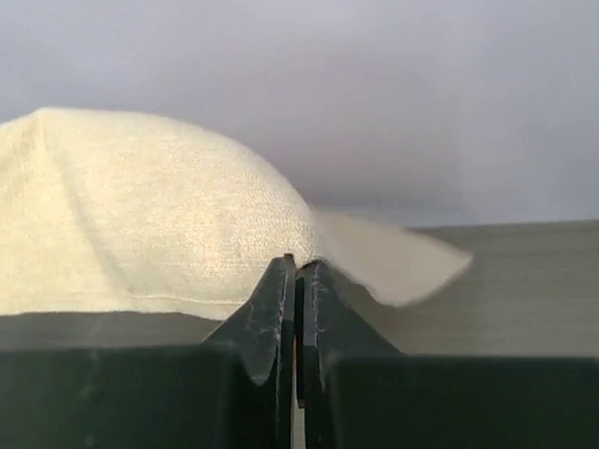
The distance between the lens and pixel (550, 254) is 59.0 centimeters.
Pixel (442, 31) and pixel (573, 27) are 9.2 centimeters apart.
Measured from the camera, pixel (404, 184) is 56.4 centimeters away.
Comparing pixel (467, 448) with pixel (573, 27), the nearer to the camera is pixel (467, 448).
Between pixel (183, 91) and pixel (442, 31), the greater distance from the camera belongs to pixel (183, 91).
